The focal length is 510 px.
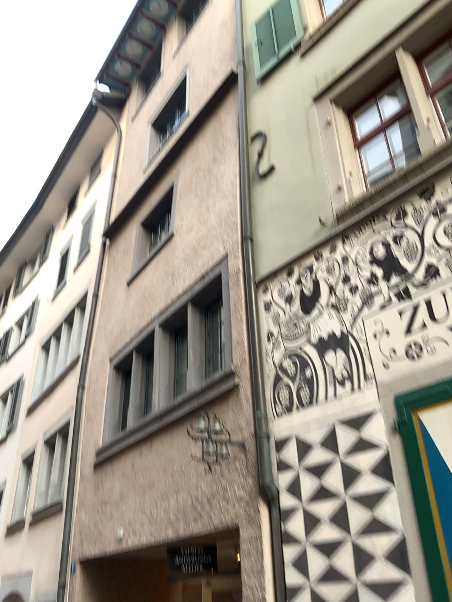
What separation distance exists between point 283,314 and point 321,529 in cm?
181

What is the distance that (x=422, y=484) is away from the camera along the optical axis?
3.20 m

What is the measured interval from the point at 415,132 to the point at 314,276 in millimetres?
1493

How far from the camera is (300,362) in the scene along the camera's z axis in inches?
169

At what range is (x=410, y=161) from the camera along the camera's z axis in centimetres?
415

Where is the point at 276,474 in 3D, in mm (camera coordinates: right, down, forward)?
(405, 1400, 4124)

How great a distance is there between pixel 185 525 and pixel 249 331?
1946 mm

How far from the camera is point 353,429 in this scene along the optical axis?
12.2 ft

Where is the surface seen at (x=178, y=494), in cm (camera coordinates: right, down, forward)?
(-47, 188, 500)

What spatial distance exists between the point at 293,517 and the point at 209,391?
1.25m

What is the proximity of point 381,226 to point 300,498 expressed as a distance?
7.27 feet

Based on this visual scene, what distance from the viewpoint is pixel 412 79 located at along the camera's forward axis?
4.54 metres

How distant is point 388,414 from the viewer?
3535 mm

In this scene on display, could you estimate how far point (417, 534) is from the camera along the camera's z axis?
3135mm

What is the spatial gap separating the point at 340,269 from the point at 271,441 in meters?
1.55

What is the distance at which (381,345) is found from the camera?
3756mm

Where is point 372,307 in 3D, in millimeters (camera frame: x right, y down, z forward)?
(1117, 49, 3920)

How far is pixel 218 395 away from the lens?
4551 millimetres
